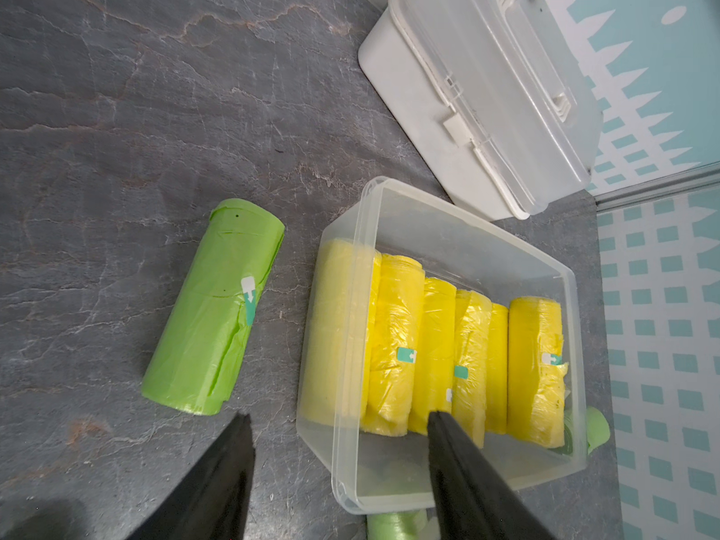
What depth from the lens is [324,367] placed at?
0.210 meters

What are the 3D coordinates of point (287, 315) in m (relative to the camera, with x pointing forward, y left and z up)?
(0.250, 0.062, -0.035)

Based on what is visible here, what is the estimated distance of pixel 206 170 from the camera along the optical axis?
0.225 metres

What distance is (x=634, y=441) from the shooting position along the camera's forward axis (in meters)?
0.644

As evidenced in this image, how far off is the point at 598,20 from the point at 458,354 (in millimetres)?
441

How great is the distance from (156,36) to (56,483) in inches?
11.18

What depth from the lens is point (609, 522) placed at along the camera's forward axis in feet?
1.783

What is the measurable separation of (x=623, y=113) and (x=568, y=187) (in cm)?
35.9

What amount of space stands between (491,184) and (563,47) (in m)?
0.151

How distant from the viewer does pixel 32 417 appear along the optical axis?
15.4 centimetres

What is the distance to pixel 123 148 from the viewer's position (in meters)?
0.194

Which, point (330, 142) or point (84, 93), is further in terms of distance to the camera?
point (330, 142)

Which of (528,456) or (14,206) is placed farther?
(528,456)

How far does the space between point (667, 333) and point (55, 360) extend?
91.1cm

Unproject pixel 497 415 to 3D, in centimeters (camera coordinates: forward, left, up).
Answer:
(32.8, -14.0, -14.1)

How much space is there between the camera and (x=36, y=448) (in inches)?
6.07

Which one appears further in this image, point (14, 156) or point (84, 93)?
point (84, 93)

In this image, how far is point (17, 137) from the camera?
6.39 inches

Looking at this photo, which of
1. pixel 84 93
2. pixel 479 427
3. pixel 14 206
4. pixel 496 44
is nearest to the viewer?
pixel 14 206

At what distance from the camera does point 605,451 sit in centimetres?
57.2

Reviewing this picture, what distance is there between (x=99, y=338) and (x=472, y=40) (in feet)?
1.173

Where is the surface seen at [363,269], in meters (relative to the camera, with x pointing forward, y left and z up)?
(0.188, -0.002, 0.000)

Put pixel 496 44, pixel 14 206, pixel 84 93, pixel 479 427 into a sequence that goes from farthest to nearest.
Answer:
pixel 479 427 > pixel 496 44 > pixel 84 93 > pixel 14 206
